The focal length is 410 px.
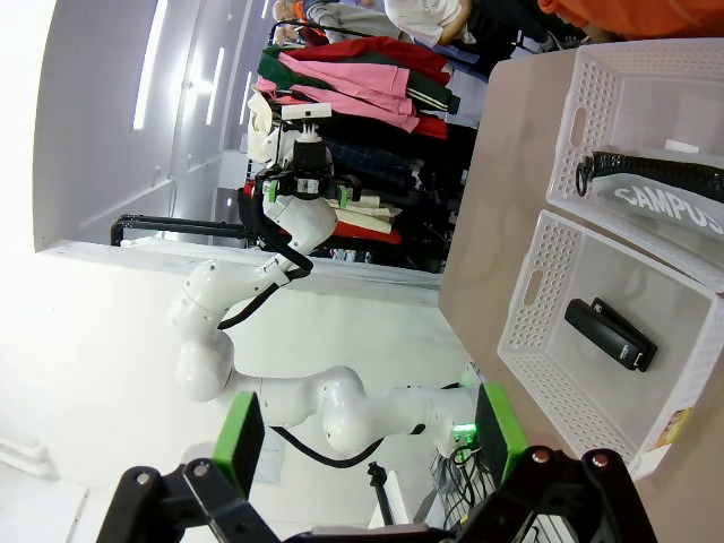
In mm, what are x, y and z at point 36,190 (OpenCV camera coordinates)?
(-1764, -478, 1679)

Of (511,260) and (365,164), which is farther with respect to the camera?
(365,164)

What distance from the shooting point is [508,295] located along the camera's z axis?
685 millimetres

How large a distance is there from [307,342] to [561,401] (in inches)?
62.92

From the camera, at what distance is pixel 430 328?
204.6 centimetres

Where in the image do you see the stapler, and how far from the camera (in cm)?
[611,334], 38.1 cm

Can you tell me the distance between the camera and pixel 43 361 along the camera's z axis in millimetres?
1787

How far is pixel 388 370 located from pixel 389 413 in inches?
48.20

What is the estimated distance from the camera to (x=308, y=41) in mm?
2145

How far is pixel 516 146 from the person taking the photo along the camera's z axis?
0.697 metres

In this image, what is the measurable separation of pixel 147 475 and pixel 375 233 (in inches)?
79.78

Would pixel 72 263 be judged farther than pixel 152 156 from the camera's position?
No

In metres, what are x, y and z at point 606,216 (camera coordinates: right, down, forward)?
(0.279, -0.072, 0.410)

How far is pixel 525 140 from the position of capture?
0.665 metres

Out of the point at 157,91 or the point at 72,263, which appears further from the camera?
the point at 157,91

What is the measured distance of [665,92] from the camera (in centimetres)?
34.5

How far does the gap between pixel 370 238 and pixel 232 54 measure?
12.448 ft

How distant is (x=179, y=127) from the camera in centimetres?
349.1
